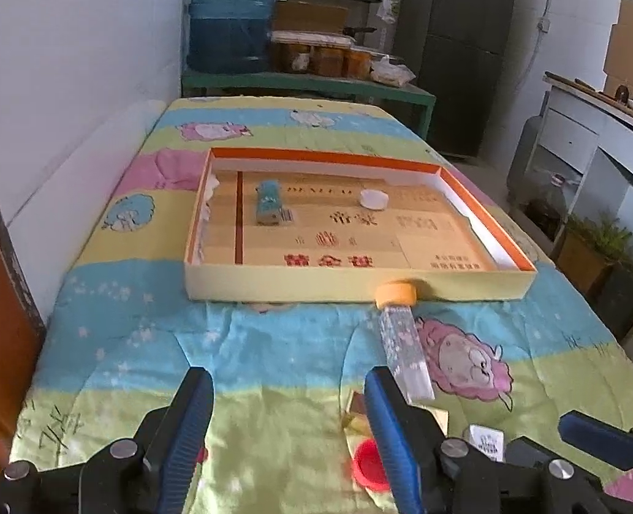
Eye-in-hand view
Could you tell me how far apart pixel (227,193) and pixel (204,236) really are, in cm? 8.6 cm
Range to pixel (94,260), in cm? 27.7 cm
please estimate depth for pixel (317,483)
In cm, please. 16.9 cm
Of pixel (142,290) and pixel (227,193), which is a longer way from the camera? pixel (227,193)
is the camera less than 74 cm away from pixel (204,236) yes
